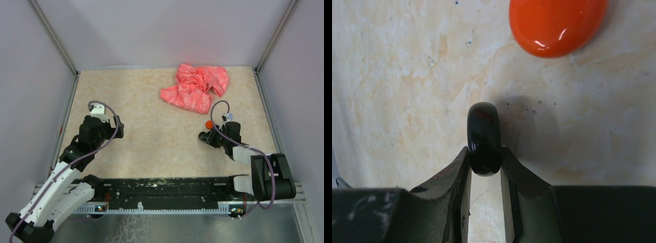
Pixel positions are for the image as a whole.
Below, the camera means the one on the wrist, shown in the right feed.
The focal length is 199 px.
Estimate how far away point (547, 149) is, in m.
0.128
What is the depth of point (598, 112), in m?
0.104
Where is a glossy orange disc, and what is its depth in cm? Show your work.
Pixel: (557, 25)
Edge pixels: (511, 29), (598, 29)
Apparent size = 598 - 511 = 87 px
Real size ≈ 4.4 cm
Distance from the camera = focal length · real size / apparent size = 199 · 4.4 / 87 = 10.1 cm
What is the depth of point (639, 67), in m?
0.090
